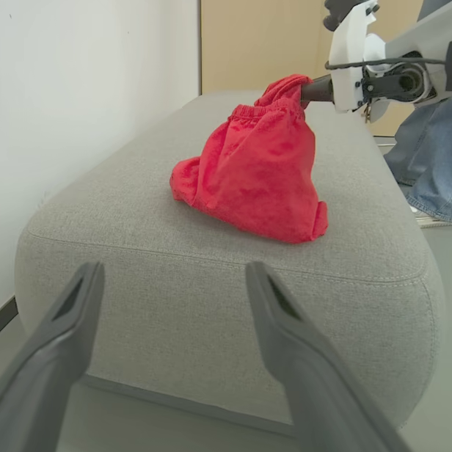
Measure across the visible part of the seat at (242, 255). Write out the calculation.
Actual size ≈ 54.2 cm
Edges: (34, 215), (444, 295)
Size in the image = √((444 - 34)² + (295 - 215)²) = 418 px
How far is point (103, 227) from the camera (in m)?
0.476
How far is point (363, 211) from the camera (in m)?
0.449
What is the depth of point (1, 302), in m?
0.822
